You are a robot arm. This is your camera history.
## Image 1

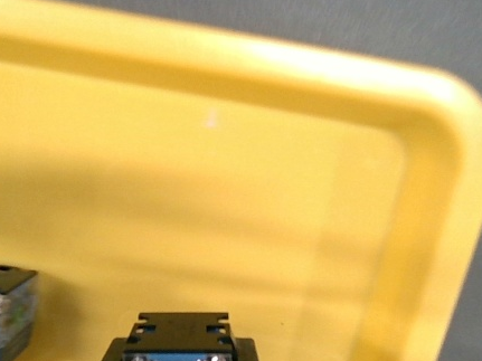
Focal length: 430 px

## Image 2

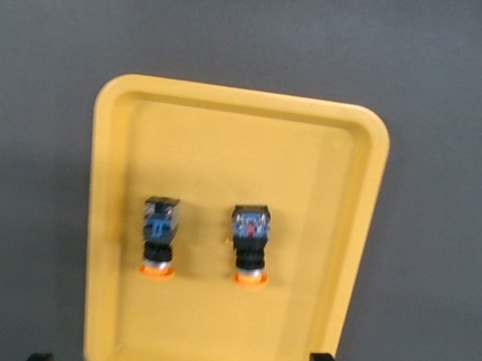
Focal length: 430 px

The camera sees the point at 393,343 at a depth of 47 centimeters.
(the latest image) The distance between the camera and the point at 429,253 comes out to 45 centimeters.
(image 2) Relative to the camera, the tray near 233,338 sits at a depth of 48 centimeters.
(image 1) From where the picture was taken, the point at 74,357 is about 21 centimeters away.
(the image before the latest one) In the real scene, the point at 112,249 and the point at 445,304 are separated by 15 centimeters, point to point.
